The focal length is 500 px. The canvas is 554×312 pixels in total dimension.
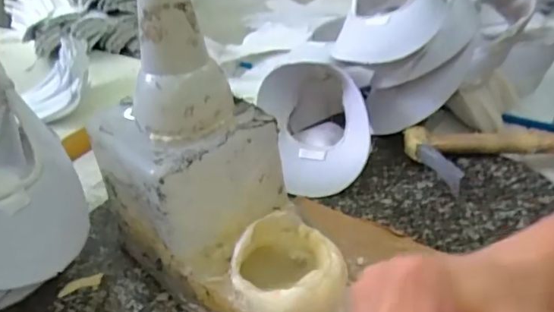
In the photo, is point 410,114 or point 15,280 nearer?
point 15,280

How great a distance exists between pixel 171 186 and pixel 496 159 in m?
0.338

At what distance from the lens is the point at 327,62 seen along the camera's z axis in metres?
0.503

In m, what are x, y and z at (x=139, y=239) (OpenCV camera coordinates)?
(-0.108, 0.065, 0.401)

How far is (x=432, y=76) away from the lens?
501 millimetres

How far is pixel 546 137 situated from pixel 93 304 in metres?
0.444

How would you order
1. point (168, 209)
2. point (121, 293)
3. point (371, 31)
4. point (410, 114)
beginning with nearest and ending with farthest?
1. point (168, 209)
2. point (121, 293)
3. point (371, 31)
4. point (410, 114)

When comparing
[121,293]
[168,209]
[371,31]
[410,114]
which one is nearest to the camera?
[168,209]

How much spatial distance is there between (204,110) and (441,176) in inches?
9.73

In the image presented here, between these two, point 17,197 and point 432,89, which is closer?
point 17,197

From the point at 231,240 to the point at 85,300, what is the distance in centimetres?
12.8

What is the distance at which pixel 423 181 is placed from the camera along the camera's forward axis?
477mm

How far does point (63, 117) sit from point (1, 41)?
41.7 cm

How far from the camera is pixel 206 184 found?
33.4cm

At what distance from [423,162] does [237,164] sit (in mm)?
225

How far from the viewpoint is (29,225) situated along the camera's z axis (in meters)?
0.360

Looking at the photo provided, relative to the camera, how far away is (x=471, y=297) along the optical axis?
17.9 centimetres

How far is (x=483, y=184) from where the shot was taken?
0.469 metres

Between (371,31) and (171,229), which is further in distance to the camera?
(371,31)

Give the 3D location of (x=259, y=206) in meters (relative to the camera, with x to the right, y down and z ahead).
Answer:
(-0.012, 0.037, 0.375)

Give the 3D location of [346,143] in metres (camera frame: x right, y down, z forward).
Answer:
(0.070, -0.013, 0.503)

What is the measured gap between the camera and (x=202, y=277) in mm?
345

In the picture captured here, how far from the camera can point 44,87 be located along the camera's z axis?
64.0 centimetres
